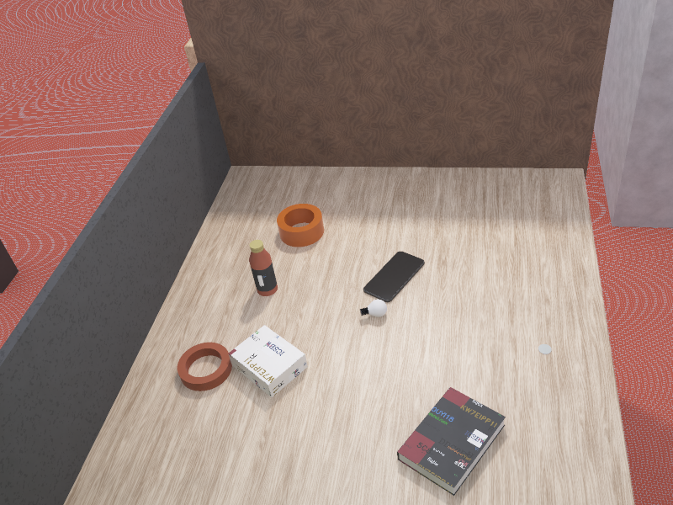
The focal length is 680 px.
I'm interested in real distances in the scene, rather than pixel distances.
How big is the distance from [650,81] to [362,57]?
1.256 m

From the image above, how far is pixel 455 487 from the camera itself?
3.779ft

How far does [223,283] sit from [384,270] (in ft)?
1.262

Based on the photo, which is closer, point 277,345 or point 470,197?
point 277,345

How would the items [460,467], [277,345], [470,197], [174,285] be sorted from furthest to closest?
[470,197]
[174,285]
[277,345]
[460,467]

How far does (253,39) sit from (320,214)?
0.472 metres

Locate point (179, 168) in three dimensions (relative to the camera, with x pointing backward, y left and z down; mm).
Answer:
(-1655, 381, -203)

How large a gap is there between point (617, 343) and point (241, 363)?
1.556 metres

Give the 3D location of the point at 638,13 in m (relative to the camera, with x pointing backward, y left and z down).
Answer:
(-2.481, -1.098, -0.871)

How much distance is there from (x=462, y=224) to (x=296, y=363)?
0.582 m

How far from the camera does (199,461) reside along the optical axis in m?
1.263

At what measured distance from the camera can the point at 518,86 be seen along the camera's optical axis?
1.675 metres

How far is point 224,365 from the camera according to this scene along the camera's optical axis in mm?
1398

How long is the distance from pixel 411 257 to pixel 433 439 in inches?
19.95

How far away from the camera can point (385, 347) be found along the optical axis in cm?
141.8

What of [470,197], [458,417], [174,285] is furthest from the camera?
[470,197]

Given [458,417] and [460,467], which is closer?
[460,467]

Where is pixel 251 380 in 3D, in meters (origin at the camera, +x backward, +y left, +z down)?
(-1.387, 0.174, 0.259)

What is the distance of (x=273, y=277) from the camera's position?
1553 mm

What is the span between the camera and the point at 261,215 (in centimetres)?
180.4

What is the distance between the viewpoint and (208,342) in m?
1.450

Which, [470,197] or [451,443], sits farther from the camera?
[470,197]

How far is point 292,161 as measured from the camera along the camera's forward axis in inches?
76.69
